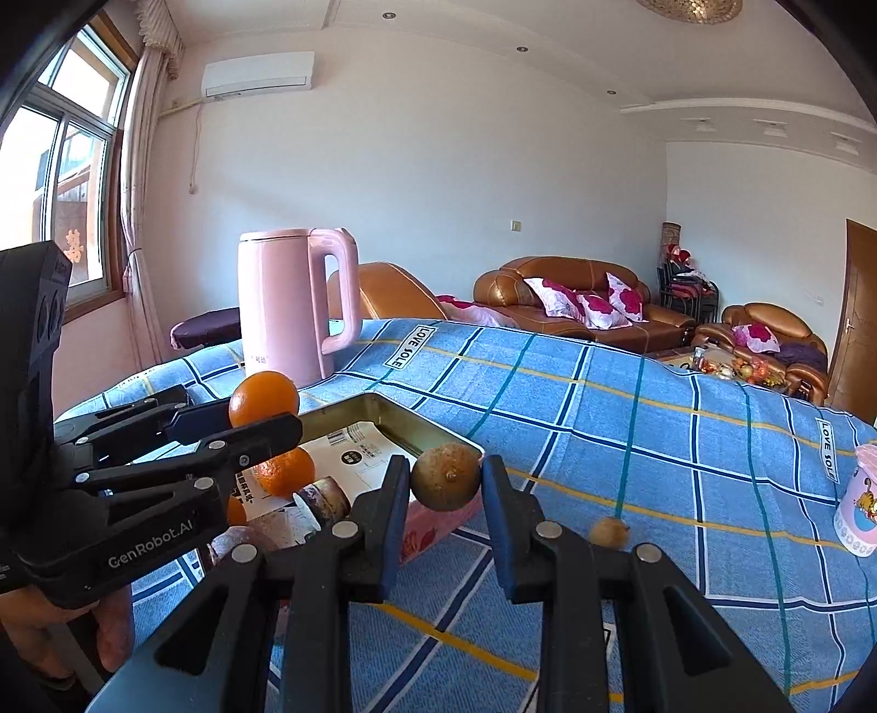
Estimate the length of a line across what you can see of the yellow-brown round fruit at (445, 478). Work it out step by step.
True size ≈ 2.4 cm
Edges: (445, 443), (445, 511)
Size in pixels = 511 - 443 = 68 px
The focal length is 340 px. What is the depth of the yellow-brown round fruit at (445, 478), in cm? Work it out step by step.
Distance = focal length · true size / size in pixels = 340 · 2.4 / 68 = 12.0 cm
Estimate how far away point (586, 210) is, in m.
2.80
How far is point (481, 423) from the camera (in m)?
0.34
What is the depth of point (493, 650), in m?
0.13
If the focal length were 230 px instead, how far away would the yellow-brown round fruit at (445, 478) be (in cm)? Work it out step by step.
Distance = focal length · true size / size in pixels = 230 · 2.4 / 68 = 8.1 cm
